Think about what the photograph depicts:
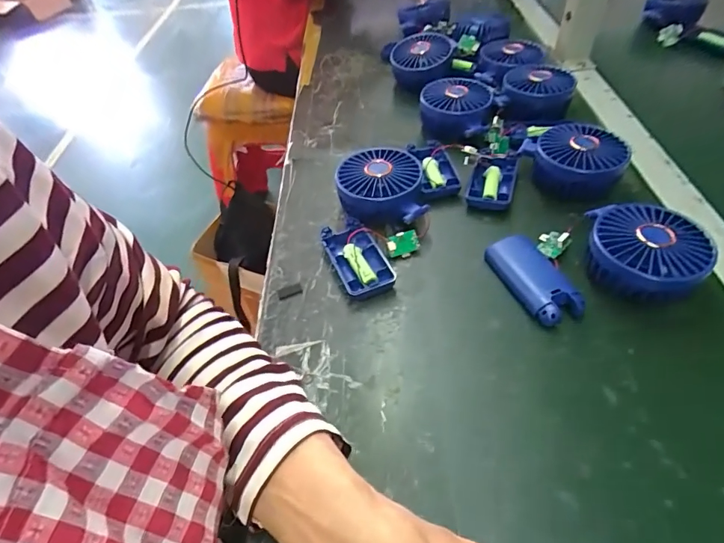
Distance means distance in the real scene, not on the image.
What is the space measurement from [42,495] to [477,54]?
2.305 ft

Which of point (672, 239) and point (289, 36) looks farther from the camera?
point (289, 36)

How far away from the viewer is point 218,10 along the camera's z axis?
226.0cm

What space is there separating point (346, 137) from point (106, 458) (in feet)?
1.478

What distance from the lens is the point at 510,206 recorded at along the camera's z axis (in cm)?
43.5

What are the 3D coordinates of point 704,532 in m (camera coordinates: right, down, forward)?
(0.201, 0.153, 0.253)

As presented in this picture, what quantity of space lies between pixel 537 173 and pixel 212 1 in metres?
2.518

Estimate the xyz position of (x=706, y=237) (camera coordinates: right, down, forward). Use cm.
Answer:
(27.7, -2.7, 34.7)

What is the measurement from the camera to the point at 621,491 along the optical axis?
0.888ft

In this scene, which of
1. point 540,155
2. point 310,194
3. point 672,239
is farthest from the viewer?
point 310,194

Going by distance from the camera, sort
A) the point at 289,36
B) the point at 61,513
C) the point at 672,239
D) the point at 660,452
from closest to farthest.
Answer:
the point at 61,513 → the point at 660,452 → the point at 672,239 → the point at 289,36

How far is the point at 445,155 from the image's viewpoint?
0.483 metres

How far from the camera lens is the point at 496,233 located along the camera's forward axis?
42.0cm

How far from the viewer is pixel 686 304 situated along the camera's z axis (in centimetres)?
34.3

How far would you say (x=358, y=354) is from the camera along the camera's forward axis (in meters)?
0.353

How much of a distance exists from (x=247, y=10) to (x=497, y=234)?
3.330ft

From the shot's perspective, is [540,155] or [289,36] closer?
[540,155]

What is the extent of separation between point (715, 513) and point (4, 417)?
0.364m

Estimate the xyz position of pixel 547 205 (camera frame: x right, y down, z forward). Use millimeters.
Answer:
(190, -68, 441)

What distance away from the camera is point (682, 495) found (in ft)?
0.874

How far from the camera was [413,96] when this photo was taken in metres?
0.588

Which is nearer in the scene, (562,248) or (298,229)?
(562,248)

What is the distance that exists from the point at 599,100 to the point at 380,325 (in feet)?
1.527
